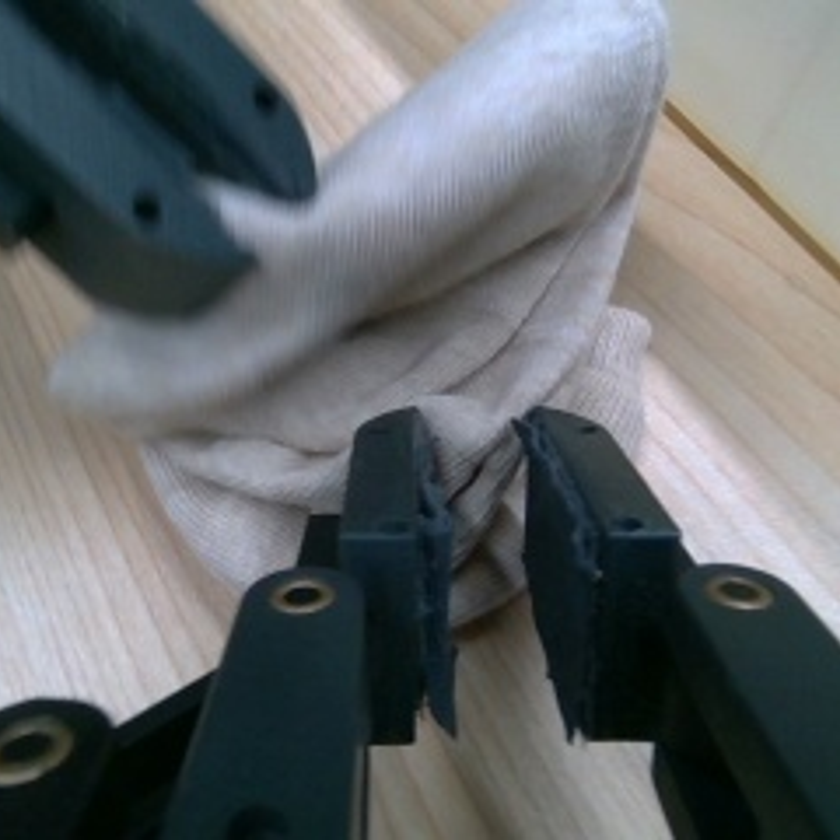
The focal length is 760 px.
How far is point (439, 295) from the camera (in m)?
0.101
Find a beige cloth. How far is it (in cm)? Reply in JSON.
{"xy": [421, 299], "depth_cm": 9.9}
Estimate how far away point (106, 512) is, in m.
0.116
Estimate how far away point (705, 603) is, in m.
0.062
